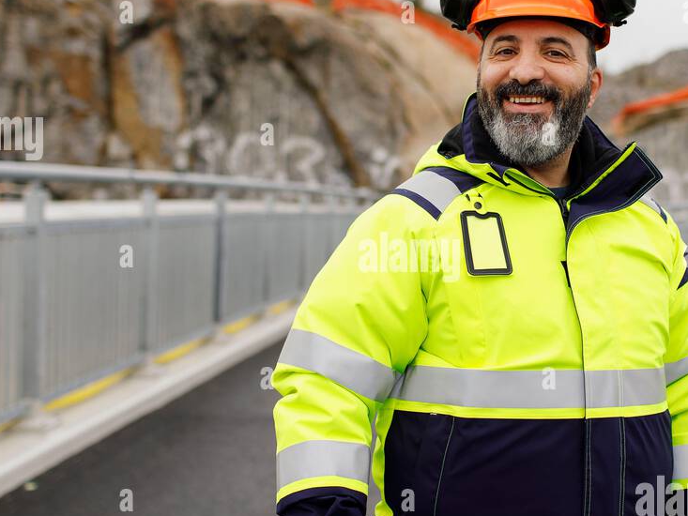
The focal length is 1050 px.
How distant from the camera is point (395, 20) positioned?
133 ft

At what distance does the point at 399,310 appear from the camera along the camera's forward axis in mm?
1995

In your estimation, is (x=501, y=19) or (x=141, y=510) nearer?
(x=501, y=19)

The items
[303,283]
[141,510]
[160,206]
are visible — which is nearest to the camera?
[141,510]

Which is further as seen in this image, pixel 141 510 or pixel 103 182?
pixel 103 182

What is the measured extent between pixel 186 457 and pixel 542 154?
4599 millimetres

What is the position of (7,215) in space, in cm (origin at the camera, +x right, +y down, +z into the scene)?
(-220, -28, 705)

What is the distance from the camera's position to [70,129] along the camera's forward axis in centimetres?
3539

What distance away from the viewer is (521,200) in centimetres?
213

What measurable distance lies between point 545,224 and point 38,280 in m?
4.81

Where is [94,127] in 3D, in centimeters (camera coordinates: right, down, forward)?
(-822, -431, 3547)

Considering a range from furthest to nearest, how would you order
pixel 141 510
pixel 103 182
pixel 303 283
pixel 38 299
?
1. pixel 303 283
2. pixel 103 182
3. pixel 38 299
4. pixel 141 510

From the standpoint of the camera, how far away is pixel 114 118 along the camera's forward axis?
35.7m

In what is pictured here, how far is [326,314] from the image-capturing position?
198 centimetres

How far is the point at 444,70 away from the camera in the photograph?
38.8m

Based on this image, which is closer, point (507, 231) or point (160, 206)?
point (507, 231)

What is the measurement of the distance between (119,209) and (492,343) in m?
8.08

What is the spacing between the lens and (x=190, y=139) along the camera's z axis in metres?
35.5

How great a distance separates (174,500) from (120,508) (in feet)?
0.97

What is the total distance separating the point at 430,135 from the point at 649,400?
113 ft

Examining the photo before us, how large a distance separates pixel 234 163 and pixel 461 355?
3349cm

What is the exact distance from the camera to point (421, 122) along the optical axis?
36.3 meters

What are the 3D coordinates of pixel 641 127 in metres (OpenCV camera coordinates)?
(12.06, -5.32, 42.18)
